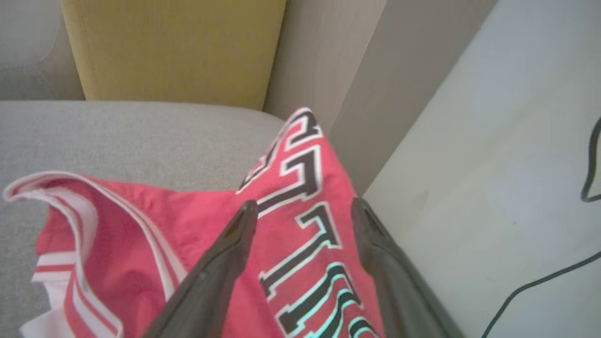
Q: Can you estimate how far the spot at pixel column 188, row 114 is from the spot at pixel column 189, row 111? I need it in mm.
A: 12 mm
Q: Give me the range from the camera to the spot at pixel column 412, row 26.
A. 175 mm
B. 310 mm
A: B. 310 mm
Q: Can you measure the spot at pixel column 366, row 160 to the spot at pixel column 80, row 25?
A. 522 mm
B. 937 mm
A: A. 522 mm
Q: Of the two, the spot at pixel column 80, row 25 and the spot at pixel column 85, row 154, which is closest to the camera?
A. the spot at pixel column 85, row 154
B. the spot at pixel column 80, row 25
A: A. the spot at pixel column 85, row 154
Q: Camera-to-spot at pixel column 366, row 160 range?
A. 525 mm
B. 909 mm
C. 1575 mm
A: A. 525 mm
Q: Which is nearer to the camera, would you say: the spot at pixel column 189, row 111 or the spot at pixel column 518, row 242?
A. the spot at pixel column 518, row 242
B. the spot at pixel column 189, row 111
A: B. the spot at pixel column 189, row 111
